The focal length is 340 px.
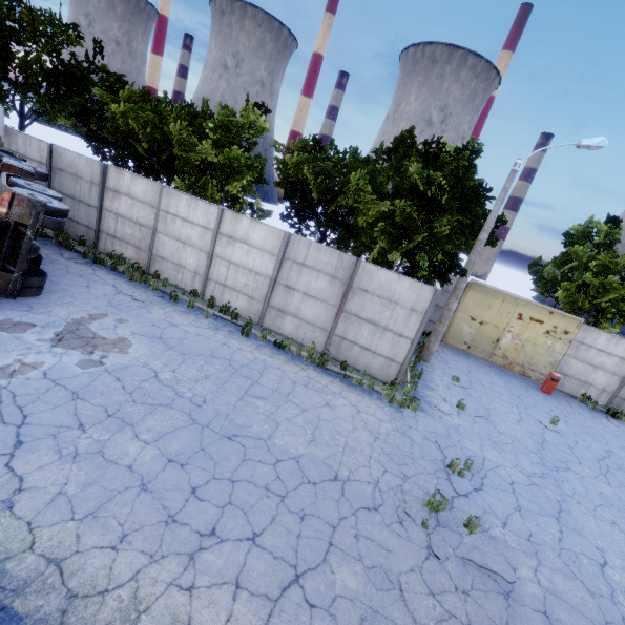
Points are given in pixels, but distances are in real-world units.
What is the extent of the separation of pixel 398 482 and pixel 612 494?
297 inches

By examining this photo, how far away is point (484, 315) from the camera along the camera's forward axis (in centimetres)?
1825

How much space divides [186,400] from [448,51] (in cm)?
9075

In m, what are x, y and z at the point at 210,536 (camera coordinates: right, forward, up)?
(-1.52, 5.11, -3.36)

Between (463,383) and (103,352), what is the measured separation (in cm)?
1320

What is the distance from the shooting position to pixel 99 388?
23.8 ft

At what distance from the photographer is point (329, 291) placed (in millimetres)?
12032

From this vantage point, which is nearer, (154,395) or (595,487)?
(154,395)

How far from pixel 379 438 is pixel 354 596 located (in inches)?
160

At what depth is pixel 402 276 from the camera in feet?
35.9

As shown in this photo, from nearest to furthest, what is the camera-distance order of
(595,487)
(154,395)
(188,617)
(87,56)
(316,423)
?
1. (188,617)
2. (154,395)
3. (316,423)
4. (595,487)
5. (87,56)

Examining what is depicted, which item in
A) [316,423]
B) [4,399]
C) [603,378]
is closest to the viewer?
[4,399]

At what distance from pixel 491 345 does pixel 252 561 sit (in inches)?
684

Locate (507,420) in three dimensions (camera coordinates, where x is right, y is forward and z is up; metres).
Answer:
(7.19, 12.25, -3.98)

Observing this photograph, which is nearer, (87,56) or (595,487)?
(595,487)

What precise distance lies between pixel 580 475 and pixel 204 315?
13.2 meters

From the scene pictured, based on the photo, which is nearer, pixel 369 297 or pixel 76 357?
pixel 76 357

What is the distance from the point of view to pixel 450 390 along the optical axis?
1317 centimetres

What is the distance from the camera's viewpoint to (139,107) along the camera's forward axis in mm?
14549

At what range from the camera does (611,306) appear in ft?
75.9

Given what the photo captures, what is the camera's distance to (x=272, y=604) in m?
4.53

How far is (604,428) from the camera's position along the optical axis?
14.8m

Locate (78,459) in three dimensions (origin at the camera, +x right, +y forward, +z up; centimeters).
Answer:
(-382, 559, -240)
